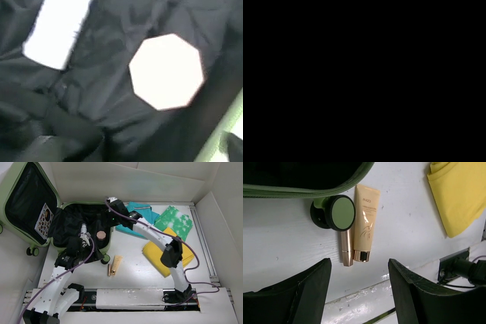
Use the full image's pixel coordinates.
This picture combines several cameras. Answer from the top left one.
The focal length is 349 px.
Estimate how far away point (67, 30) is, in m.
0.356
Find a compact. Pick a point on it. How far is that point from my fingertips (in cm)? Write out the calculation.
Where the fingertips would meet: at (141, 141), depth ≈ 14.9 cm
Compact: at (166, 70), depth ≈ 31.2 cm
Ahead = object depth - fingertip depth = 31.2 - 14.9 = 16.3 cm
Right of the fingertips ≈ 1.7 cm
Down from the fingertips ≈ -4.2 cm
Total distance = √(ahead² + right² + down²) = √(16.3² + 1.7² + (-4.2)²) = 16.9 cm
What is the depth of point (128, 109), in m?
0.349
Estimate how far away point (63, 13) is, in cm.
35.4
